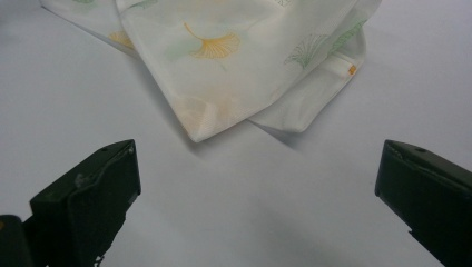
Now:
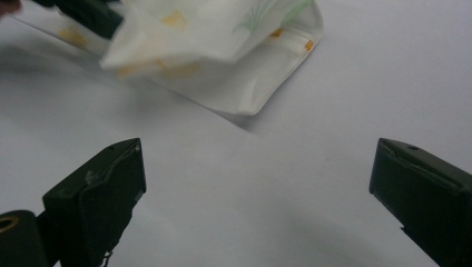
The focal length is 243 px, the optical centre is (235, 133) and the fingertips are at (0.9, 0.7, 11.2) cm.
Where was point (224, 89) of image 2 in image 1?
[271, 105]
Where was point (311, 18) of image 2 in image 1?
[354, 44]
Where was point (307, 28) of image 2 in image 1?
[351, 53]
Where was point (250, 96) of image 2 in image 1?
[298, 114]
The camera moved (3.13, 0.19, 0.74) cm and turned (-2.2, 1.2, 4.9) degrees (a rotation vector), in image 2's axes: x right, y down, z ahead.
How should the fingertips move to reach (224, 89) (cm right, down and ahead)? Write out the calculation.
Same point in image 1: (271, 105)
Lens distortion: small
Without the rotation = (271, 105) rotated by (2.2, -1.2, -4.9) degrees = (263, 93)
Shift in x = 263 − 224 = 39 px
Pixels from centre = 263 − 235 = 28 px
Depth = (focal length × move right − pixels from centre × move ahead) ÷ shift = (243 × 3.13 − 28 × 0.74) ÷ 39 = (760.59 − 20.72) ÷ 39 = 739.87 ÷ 39 = 19.0 cm
Right of the camera = (x − centre x) × depth ÷ focal length = (224 − 235) × 19.0 ÷ 243 = -0.9 cm
Down from the camera = (y − centre y) × depth ÷ focal length = (89 − 133) × 19.0 ÷ 243 = -3.4 cm
Offset = (right, down, depth) − fingertips = (-0.9, -3.4, 19.0) − (0.9, 0.7, 11.2) = (-1.8, -4.1, 7.8) cm
Would closing now pinch that exact spot? no
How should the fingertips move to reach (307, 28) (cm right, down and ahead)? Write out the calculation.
Same point in image 1: (351, 53)
Lens distortion: small
Without the rotation = (351, 53) rotated by (2.2, -1.2, -4.9) degrees = (339, 34)
Shift in x = 339 − 307 = 32 px
Pixels from centre = 339 − 235 = 104 px
Depth = (focal length × move right − pixels from centre × move ahead) ÷ shift = (243 × 3.13 − 104 × 0.74) ÷ 32 = (760.59 − 76.96) ÷ 32 = 683.63 ÷ 32 = 21.4 cm
Right of the camera = (x − centre x) × depth ÷ focal length = (307 − 235) × 21.4 ÷ 243 = 6.3 cm
Down from the camera = (y − centre y) × depth ÷ focal length = (28 − 133) × 21.4 ÷ 243 = -9.2 cm
Offset = (right, down, depth) − fingertips = (6.3, -9.2, 21.4) − (0.9, 0.7, 11.2) = (5.4, -9.9, 10.2) cm
Would closing now pinch that exact spot? no
